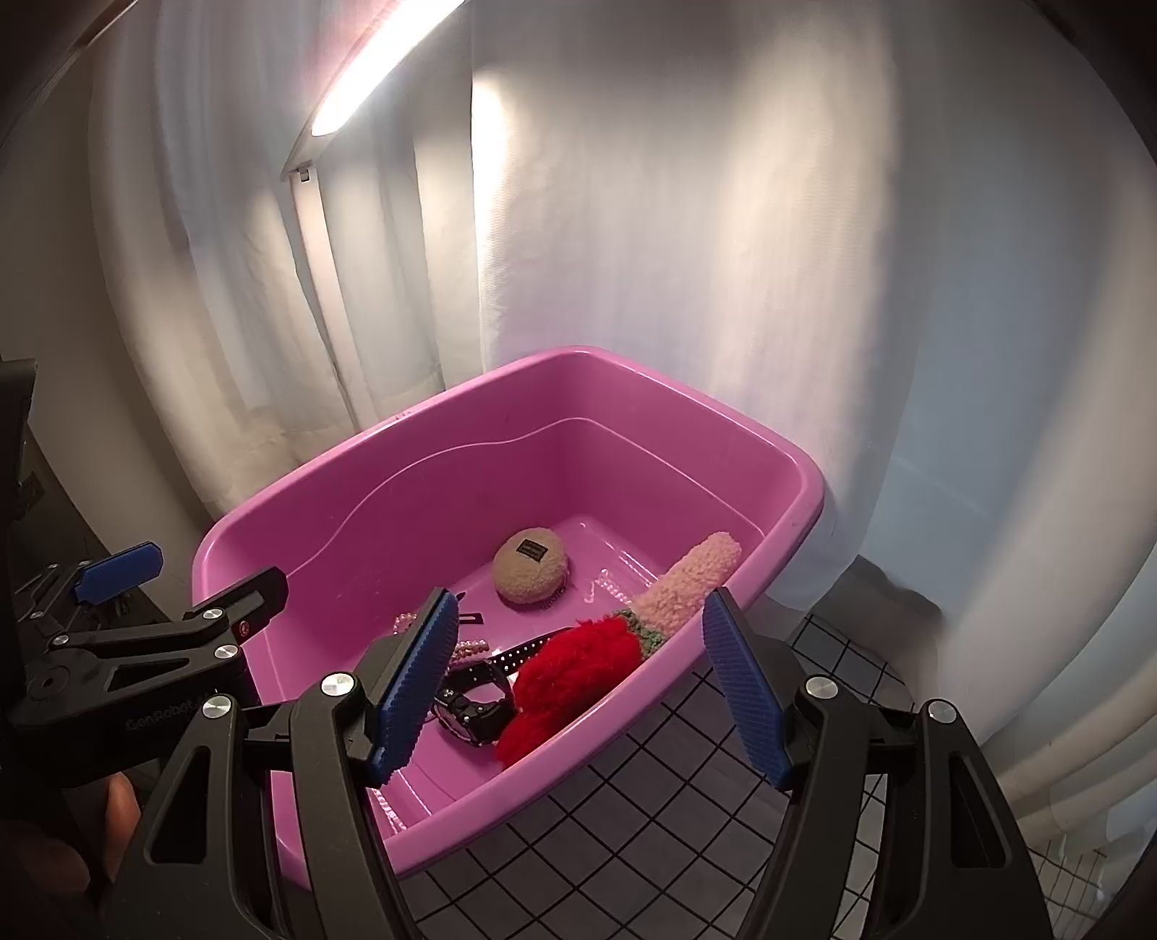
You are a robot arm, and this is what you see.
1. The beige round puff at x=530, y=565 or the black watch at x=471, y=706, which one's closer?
The black watch
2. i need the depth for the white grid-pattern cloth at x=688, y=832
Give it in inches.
9.7 inches
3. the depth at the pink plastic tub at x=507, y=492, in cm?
39.4 centimeters
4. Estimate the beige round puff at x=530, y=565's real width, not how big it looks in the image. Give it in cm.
7.1 centimeters
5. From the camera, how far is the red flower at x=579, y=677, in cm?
15.7 centimeters
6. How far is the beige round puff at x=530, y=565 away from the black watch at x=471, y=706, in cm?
13.7 centimeters
